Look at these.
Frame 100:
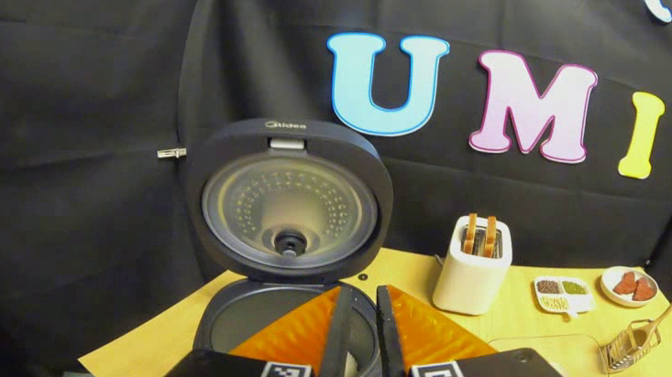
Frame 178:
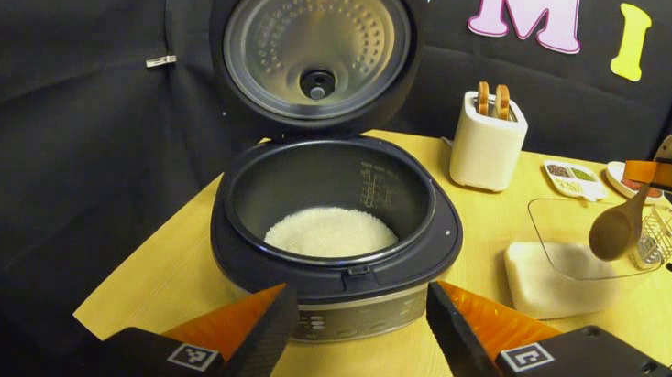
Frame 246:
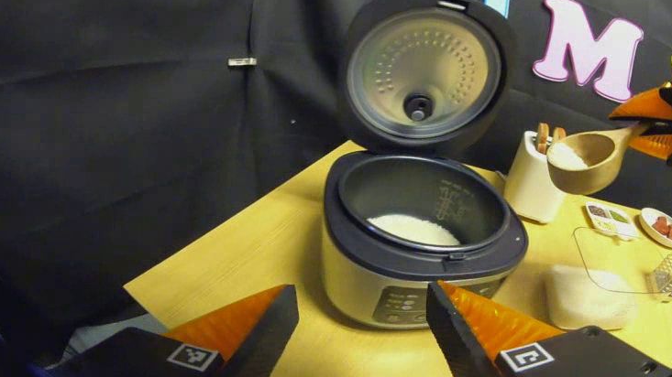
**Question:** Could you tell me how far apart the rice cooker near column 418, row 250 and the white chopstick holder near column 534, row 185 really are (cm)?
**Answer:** 41.6 cm

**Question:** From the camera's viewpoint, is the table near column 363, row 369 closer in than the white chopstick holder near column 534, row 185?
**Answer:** yes

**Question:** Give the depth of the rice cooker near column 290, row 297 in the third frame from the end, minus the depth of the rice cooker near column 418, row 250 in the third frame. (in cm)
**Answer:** 13.8 cm

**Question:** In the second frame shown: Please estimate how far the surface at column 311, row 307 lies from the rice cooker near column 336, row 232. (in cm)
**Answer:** 17.8 cm

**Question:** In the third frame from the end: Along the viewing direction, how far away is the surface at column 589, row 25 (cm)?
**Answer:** 43.4 cm

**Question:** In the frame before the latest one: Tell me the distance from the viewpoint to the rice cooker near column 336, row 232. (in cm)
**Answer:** 37.2 cm

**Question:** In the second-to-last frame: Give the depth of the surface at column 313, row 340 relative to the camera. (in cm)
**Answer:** 25.0 cm

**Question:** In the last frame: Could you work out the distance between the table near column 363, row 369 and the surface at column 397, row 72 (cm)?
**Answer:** 41.4 cm

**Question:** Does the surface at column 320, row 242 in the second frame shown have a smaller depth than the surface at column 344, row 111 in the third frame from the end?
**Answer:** yes

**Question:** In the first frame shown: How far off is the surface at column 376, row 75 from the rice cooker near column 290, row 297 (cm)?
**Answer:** 64.8 cm

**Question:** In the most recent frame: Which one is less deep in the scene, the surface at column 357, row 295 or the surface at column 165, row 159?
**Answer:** the surface at column 357, row 295

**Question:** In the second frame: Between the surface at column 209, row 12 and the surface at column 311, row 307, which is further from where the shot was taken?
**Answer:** the surface at column 209, row 12

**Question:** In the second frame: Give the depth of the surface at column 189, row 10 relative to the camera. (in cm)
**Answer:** 69.1 cm

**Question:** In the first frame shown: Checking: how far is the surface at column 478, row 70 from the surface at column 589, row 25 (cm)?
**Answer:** 38.5 cm

